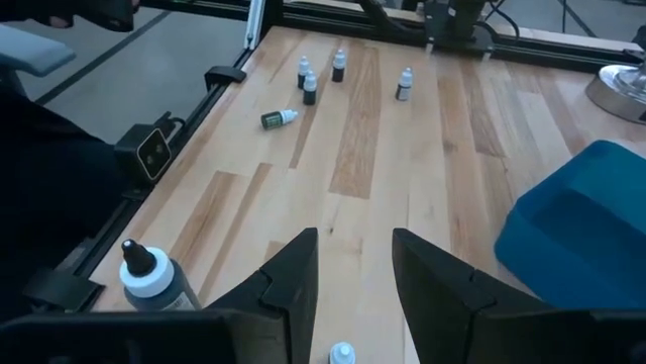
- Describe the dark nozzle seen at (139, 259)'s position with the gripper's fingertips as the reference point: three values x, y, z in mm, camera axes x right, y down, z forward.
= (-114, 24, 74)
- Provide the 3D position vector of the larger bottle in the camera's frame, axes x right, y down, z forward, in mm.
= (-99, 64, 195)
